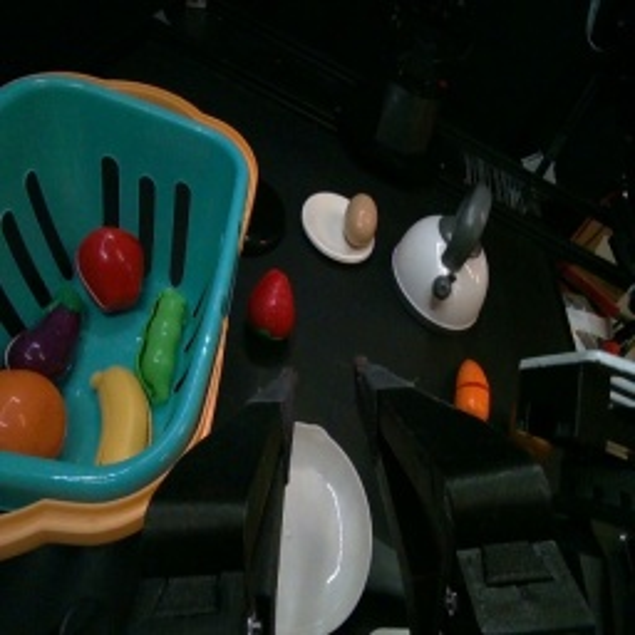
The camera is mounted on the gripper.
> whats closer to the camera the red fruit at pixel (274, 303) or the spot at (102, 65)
the red fruit at pixel (274, 303)
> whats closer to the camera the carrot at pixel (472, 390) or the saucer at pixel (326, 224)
the carrot
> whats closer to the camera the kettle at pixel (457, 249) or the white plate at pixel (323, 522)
the white plate
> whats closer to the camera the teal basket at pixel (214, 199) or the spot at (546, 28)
the teal basket at pixel (214, 199)
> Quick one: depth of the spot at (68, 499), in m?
0.173 meters
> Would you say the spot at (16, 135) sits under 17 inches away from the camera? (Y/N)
Y
